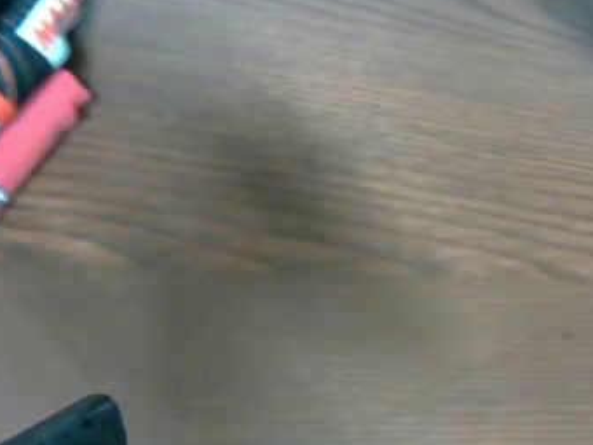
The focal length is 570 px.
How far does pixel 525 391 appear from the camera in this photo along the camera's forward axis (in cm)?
31.1

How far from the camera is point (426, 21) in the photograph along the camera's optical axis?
16.45 inches

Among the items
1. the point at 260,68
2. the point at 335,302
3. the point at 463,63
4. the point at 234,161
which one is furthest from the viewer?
the point at 463,63

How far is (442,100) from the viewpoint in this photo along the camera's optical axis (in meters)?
0.390

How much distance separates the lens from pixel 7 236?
315 millimetres

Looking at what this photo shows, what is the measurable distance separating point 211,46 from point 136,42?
46mm

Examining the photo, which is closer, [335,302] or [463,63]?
[335,302]

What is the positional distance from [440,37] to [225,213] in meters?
0.214

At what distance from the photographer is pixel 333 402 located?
0.298 meters

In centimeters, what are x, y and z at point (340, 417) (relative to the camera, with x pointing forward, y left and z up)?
(29.5, -2.4, -10.2)

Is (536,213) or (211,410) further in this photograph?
(536,213)

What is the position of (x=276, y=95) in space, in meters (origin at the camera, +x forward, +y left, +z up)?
(0.373, 0.012, 0.082)

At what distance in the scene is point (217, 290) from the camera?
0.316 metres

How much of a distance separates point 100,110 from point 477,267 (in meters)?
0.244

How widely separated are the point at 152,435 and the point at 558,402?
222 millimetres

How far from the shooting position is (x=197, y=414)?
0.289m

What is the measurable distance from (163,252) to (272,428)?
110mm

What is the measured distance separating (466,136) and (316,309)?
163mm

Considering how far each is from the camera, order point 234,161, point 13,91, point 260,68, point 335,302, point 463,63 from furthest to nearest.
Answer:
point 463,63 > point 260,68 > point 234,161 > point 335,302 > point 13,91

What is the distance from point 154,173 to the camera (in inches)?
13.37

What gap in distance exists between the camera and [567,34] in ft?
1.426

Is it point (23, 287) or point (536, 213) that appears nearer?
point (23, 287)

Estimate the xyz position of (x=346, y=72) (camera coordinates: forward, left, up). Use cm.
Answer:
(38.8, -3.5, 10.3)
